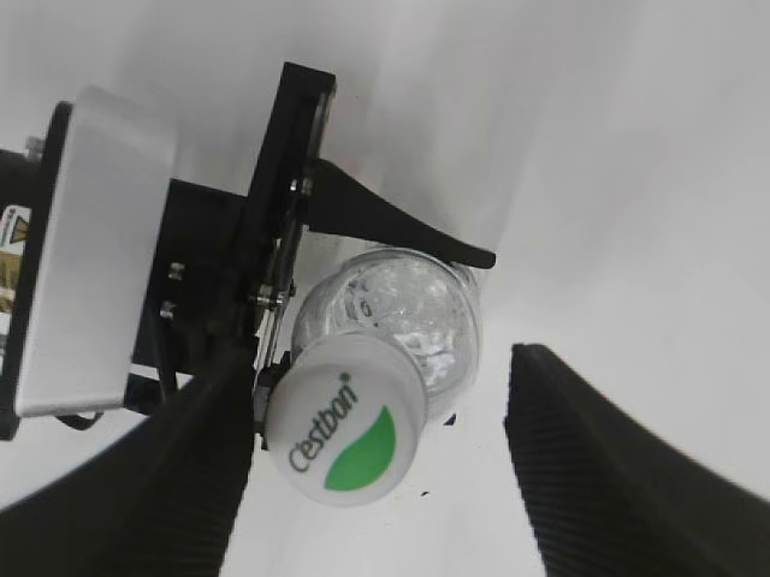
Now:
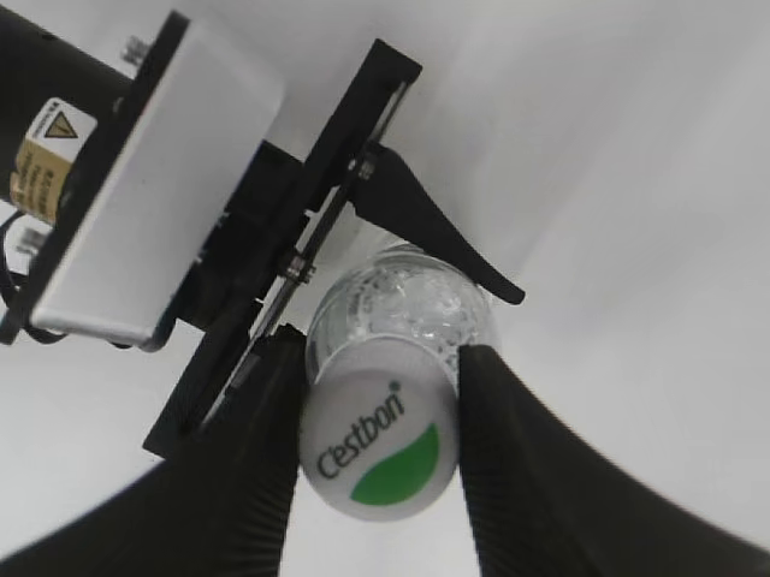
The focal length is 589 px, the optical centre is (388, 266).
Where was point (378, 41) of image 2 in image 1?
[286, 64]
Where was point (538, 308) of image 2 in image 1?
[530, 265]
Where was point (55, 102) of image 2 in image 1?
[12, 209]
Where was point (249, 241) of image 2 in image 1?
[212, 284]
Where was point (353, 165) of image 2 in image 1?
[294, 185]
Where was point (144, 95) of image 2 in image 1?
[50, 186]
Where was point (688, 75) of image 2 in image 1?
out of view
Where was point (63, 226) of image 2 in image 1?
[16, 323]
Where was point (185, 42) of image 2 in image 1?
[72, 128]
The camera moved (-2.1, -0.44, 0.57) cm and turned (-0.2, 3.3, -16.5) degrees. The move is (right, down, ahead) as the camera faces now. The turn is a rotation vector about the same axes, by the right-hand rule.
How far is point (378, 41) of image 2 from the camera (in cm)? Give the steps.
Match in image 1: (286, 64)
Lens distortion: small
Without the rotation = (286, 64) rotated by (0.2, -3.3, 16.5) degrees = (314, 34)
Disparity in x = 314 - 378 = -64 px
Pixels from centre = 314 - 388 = -74 px
Depth = (focal length · move right - pixels from centre · move ahead) / disparity = (589 · (-2.1) - (-74) · 0.57) / (-64) = (-1236.9 - (-42.18)) / (-64) = -1194.72 / (-64) = 18.7 cm
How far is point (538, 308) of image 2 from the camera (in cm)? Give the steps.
Match in image 1: (530, 265)
Lens distortion: small
Without the rotation = (530, 265) rotated by (0.2, -3.3, 16.5) degrees = (490, 298)
Disparity in x = 490 - 538 = -48 px
Pixels from centre = 490 - 388 = 102 px
Depth = (focal length · move right - pixels from centre · move ahead) / disparity = (589 · (-2.1) - 102 · 0.57) / (-48) = (-1236.9 - 58.14) / (-48) = -1295.04 / (-48) = 27.0 cm
